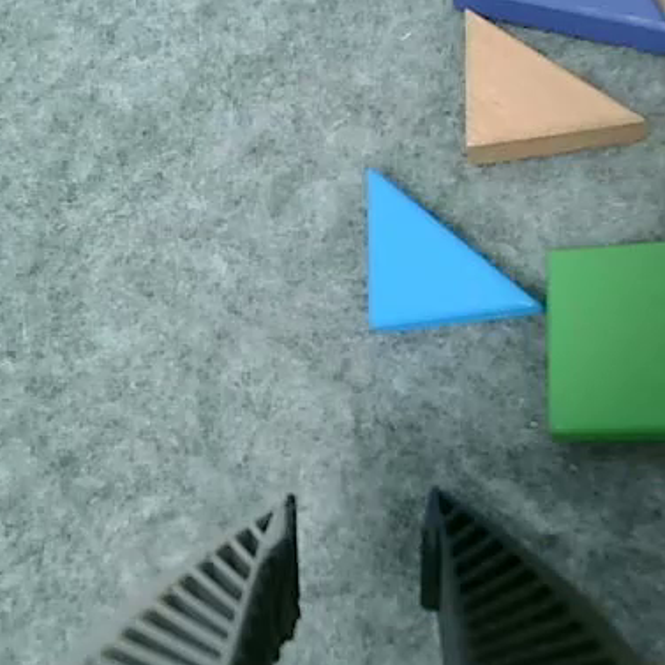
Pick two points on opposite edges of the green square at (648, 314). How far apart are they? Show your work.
True size ≈ 3.2 cm
Edge pixels: (643, 243), (659, 438)
Size in the image = √((659 − 643)² + (438 − 243)²) = 196 px
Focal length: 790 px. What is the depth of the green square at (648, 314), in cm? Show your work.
Depth = focal length × true size / size in the image = 790 × 3.2 / 196 = 12.9 cm
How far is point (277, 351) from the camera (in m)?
0.15
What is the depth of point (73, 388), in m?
0.16
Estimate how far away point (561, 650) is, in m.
0.09
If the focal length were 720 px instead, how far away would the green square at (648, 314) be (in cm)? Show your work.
Depth = focal length × true size / size in the image = 720 × 3.2 / 196 = 11.8 cm
